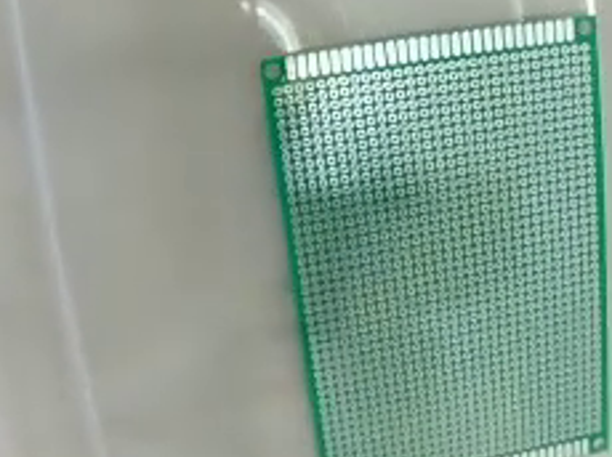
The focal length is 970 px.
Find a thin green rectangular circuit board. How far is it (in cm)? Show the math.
Location: (435, 155)
Edge pixels: (293, 284), (604, 239)
Span in pixels = sqrt((604 - 293)^2 + (284 - 239)^2) = 314 px
Physical span: about 8.1 cm
Depth = focal length * physical span / span in pixels = 970 * 8.1 / 314 = 25.0 cm
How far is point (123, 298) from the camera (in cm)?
22.8
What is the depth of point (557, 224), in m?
0.24
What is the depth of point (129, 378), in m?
0.23
